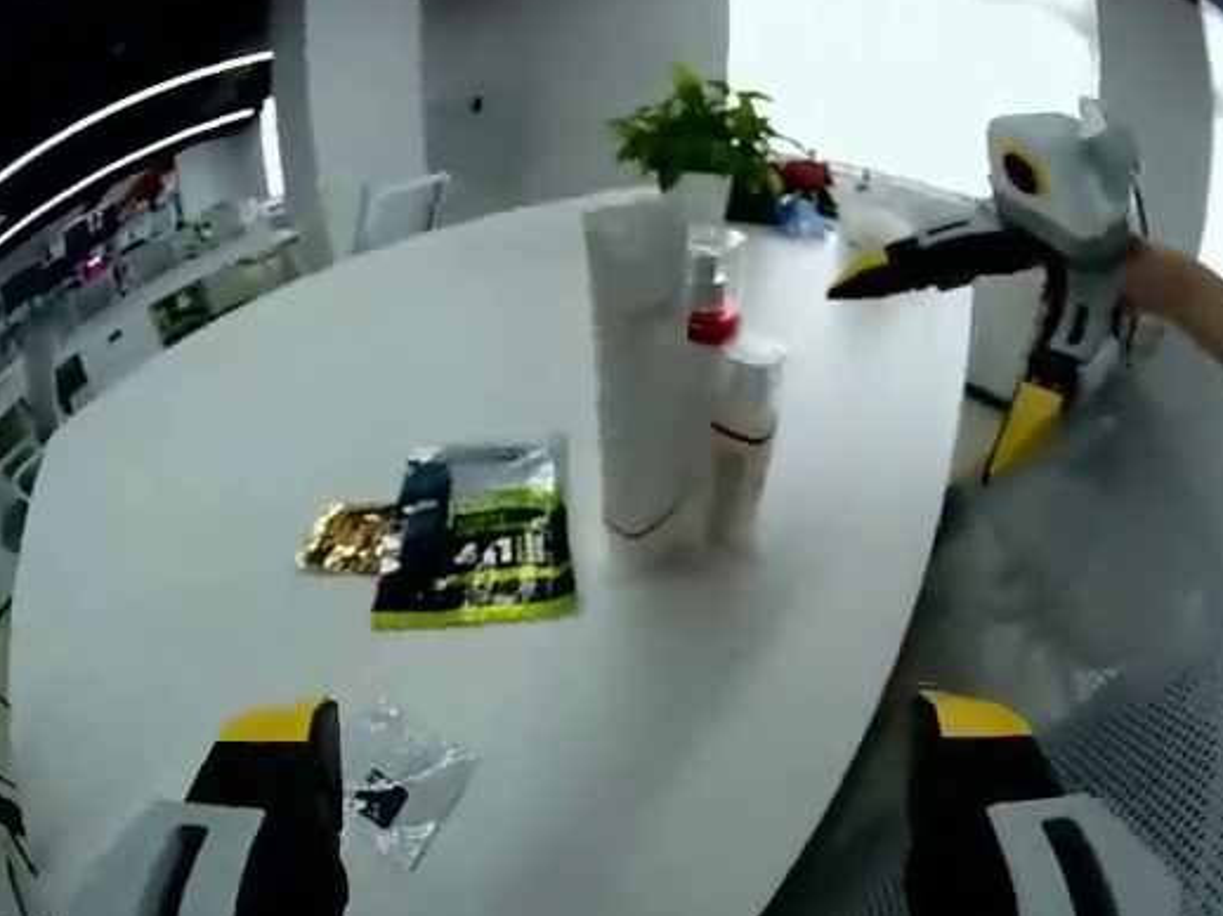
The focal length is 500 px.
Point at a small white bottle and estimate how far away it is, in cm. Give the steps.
Pixel: (744, 419)
Opposite edges: (711, 435), (771, 447)
Span in the image = √((771 − 711)² + (447 − 435)²) = 61 px
True span ≈ 2.9 cm
Depth = focal length × true span ÷ span in the image = 500 × 2.9 ÷ 61 = 23.8 cm
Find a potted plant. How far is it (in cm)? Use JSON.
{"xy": [709, 128], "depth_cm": 81.1}
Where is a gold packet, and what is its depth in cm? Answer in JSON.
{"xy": [341, 546], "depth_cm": 28.8}
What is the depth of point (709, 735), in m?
0.200
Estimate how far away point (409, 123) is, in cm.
208.1
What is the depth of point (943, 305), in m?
0.655
